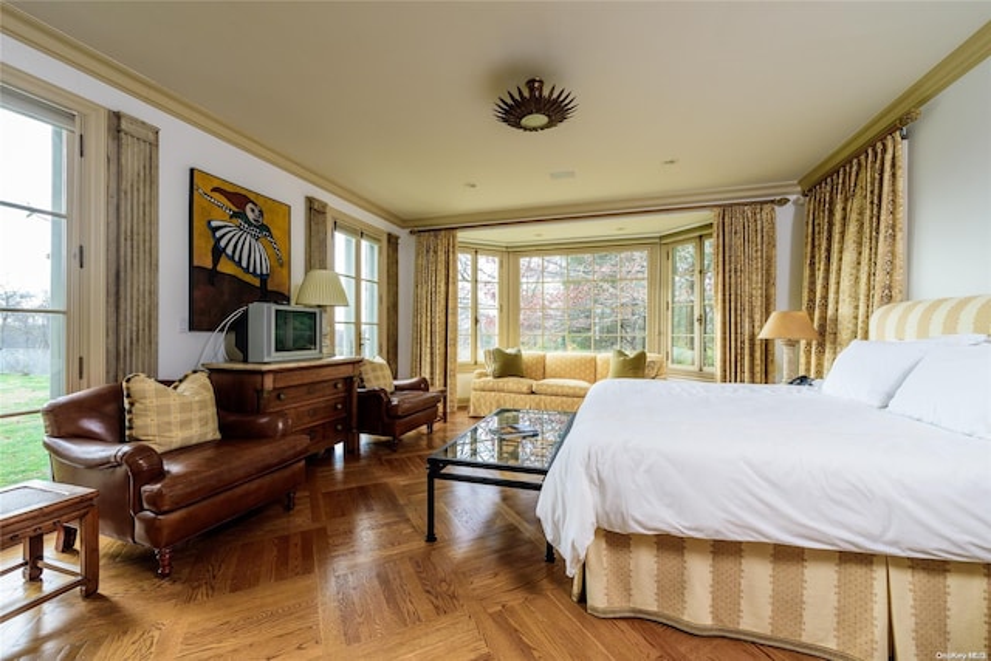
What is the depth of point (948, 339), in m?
1.82
